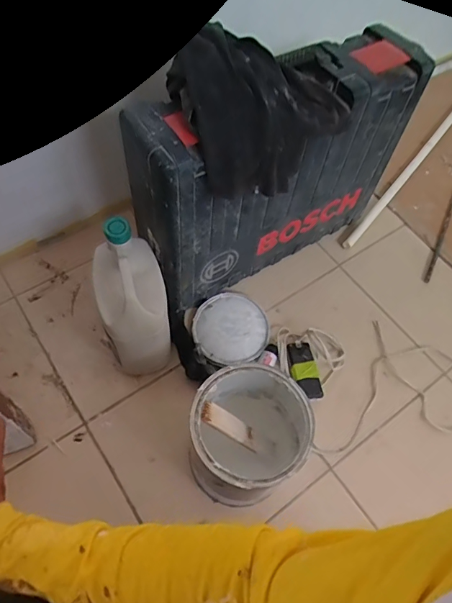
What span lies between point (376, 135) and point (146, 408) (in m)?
0.631

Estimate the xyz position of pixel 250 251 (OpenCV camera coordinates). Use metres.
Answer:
(0.048, -0.096, 0.855)

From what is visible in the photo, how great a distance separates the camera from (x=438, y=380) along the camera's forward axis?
2.882 feet

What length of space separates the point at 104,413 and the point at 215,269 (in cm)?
32.9

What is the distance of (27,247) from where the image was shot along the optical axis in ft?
3.131

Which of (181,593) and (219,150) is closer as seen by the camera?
(181,593)

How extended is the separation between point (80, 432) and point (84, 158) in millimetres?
529

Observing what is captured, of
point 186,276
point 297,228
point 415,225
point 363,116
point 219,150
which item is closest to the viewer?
point 219,150

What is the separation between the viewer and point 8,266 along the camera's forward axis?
0.945 meters

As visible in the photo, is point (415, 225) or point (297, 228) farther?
point (415, 225)

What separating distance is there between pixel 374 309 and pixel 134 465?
0.574 m

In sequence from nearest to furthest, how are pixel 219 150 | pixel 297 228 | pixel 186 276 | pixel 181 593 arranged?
pixel 181 593, pixel 219 150, pixel 186 276, pixel 297 228

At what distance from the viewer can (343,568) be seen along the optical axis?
0.254 meters

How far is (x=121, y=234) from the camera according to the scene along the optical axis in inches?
27.62

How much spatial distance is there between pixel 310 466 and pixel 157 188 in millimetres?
531

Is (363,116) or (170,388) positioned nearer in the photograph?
(363,116)

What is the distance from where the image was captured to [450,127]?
1.231 m

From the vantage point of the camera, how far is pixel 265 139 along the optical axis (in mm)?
580

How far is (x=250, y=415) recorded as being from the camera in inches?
29.53

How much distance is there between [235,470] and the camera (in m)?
0.628

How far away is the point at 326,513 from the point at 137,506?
316 millimetres

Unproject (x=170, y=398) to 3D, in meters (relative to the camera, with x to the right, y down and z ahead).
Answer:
(-0.100, 0.174, 0.801)

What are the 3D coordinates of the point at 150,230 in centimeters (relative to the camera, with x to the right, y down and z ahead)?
(-12.4, -11.6, 72.8)
